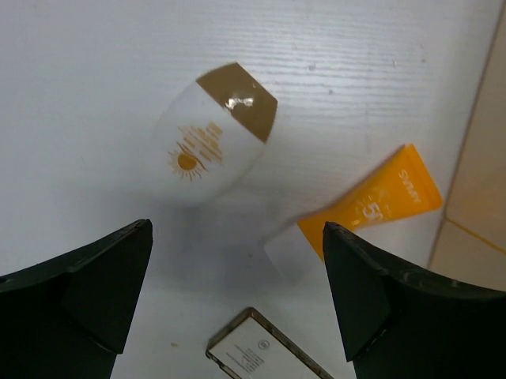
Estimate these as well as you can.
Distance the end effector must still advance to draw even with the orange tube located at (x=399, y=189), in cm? around 4.2 cm
